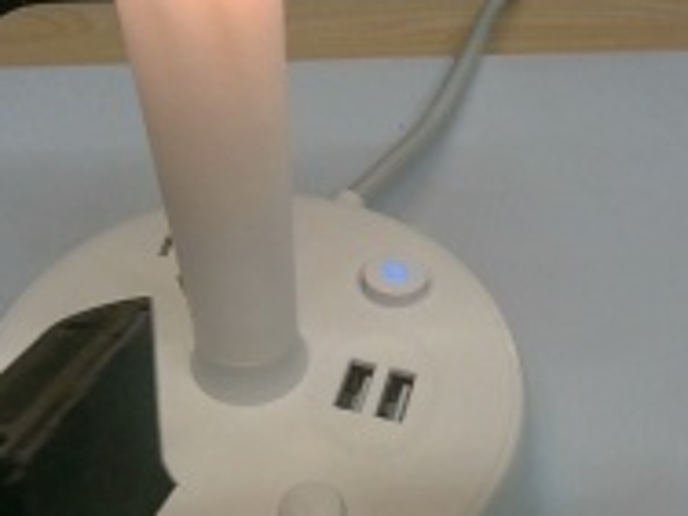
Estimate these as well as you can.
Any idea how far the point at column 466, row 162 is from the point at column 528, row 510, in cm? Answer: 13.2 centimeters
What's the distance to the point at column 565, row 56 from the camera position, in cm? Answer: 32.4 centimeters
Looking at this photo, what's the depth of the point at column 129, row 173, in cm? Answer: 27.0 centimeters
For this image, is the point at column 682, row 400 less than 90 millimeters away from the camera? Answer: Nope
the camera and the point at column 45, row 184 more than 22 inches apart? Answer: Nope
